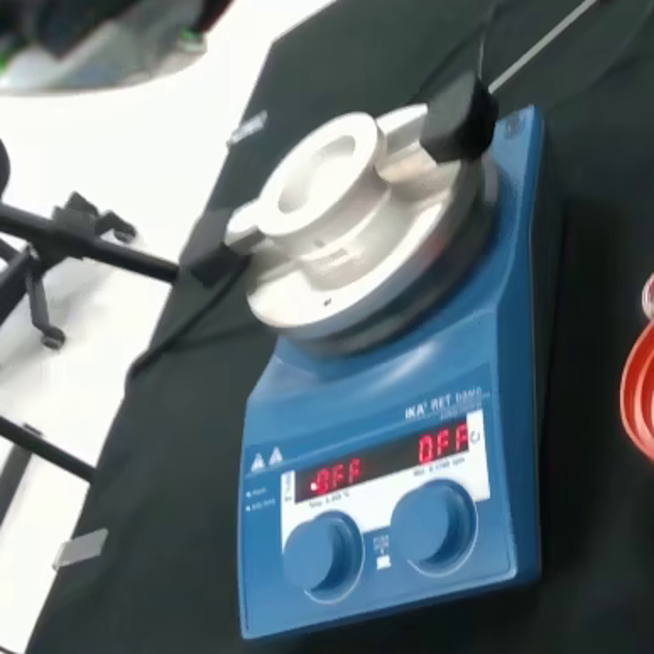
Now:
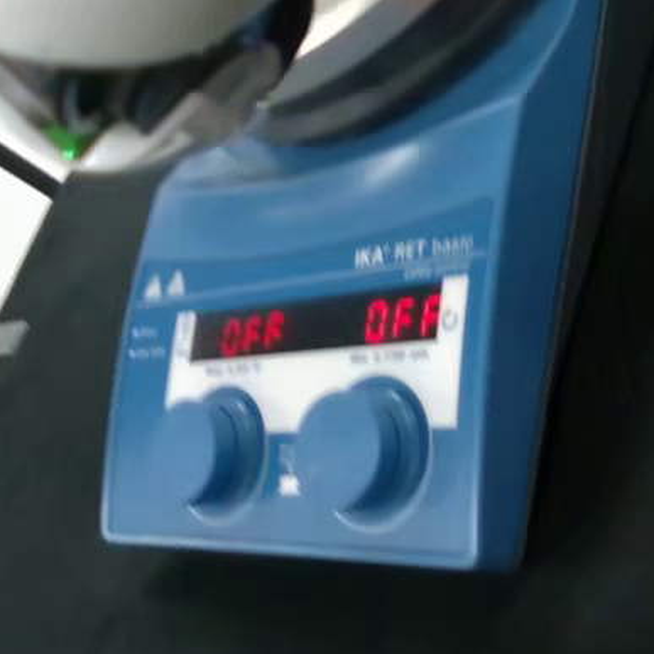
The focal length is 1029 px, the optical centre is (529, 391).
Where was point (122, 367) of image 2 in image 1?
[242, 519]
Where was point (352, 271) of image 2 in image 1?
[404, 421]
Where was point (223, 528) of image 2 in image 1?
[339, 603]
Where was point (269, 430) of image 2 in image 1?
[363, 531]
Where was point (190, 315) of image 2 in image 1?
[290, 473]
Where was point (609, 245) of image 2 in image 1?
[556, 387]
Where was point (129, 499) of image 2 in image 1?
[261, 605]
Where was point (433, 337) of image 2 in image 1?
[466, 449]
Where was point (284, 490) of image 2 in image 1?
[380, 566]
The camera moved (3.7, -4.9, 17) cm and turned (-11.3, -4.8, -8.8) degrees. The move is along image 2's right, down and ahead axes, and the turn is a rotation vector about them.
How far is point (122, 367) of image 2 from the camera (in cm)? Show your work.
Match in image 1: (242, 519)
Lens distortion: small
With the camera's turn undone = (242, 519) rotated by (11.3, 4.8, 8.8) degrees = (333, 277)
Disparity in x = 333 − 122 = 211 px
Pixels from centre = 333 − 529 = -196 px
Depth = (focal length × move right − pixels from centre × move ahead) / disparity = (1029 × 3.7 − (-196) × 17) / 211 = (3807.3 − (-3332)) / 211 = 7139.3 / 211 = 33.8 cm
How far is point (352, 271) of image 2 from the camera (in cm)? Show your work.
Match in image 1: (404, 421)
Lens distortion: small
With the camera's turn undone = (404, 421) rotated by (11.3, 4.8, 8.8) degrees = (502, 204)
Disparity in x = 502 − 352 = 150 px
Pixels from centre = 502 − 529 = -27 px
Depth = (focal length × move right − pixels from centre × move ahead) / disparity = (1029 × 3.7 − (-27) × 17) / 150 = (3807.3 − (-459)) / 150 = 4266.3 / 150 = 28.4 cm
